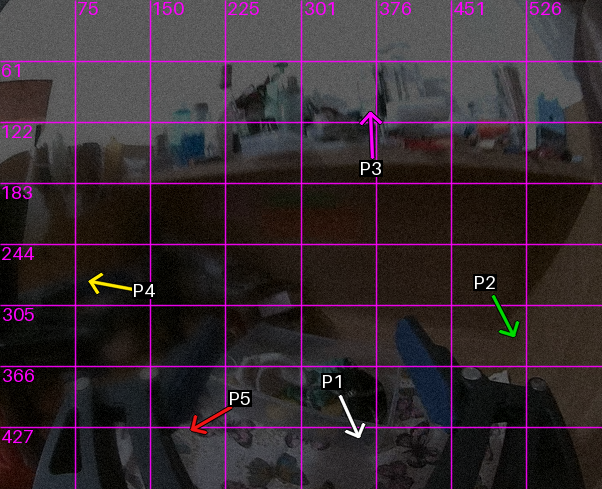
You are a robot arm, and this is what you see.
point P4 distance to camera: 17.3 cm
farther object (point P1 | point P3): Point P3
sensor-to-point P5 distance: 28.4 cm
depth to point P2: 33.1 cm
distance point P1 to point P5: 23.5 cm
